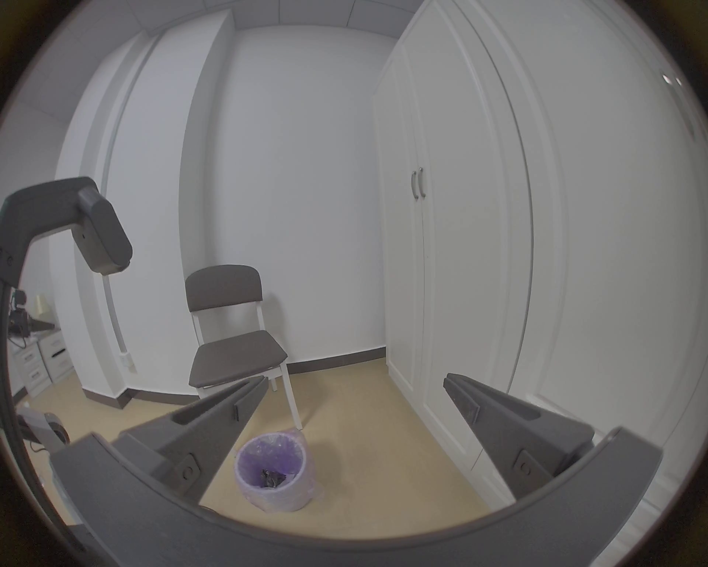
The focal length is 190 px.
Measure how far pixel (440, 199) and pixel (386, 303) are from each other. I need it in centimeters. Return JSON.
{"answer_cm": 65.0}
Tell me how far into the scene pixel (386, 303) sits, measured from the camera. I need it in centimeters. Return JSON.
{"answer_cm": 106.2}
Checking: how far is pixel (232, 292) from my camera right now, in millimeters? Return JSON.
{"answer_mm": 860}
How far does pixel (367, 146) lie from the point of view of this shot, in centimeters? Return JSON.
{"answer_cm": 110.9}
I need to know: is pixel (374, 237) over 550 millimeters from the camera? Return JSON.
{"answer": true}
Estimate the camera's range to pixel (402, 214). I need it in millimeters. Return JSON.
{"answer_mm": 776}
